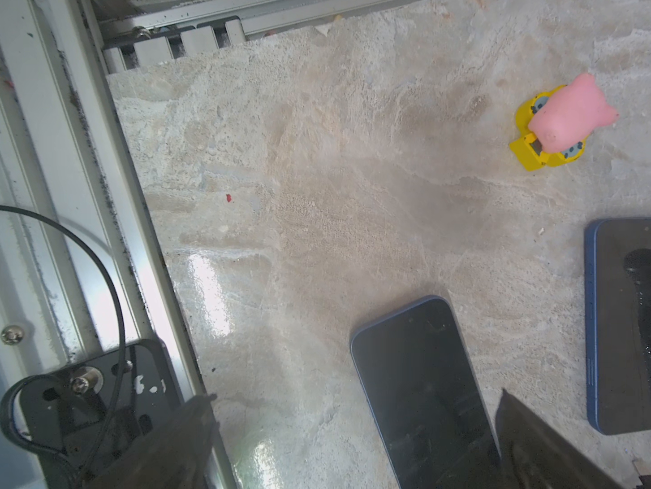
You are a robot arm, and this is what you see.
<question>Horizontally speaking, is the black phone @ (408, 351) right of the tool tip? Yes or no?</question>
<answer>Yes</answer>
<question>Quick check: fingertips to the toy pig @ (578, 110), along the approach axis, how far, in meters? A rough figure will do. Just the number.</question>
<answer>0.12</answer>
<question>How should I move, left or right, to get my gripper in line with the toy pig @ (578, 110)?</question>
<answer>right</answer>
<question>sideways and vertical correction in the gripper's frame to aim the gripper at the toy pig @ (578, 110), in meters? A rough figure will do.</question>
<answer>0.13 right, 0.07 up</answer>
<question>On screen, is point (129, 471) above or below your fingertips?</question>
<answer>Below</answer>
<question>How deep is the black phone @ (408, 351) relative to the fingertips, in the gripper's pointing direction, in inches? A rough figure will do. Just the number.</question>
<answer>3</answer>
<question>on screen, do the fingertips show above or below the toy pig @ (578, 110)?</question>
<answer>Below</answer>
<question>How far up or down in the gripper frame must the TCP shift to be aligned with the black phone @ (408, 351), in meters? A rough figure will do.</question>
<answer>0.06 down</answer>
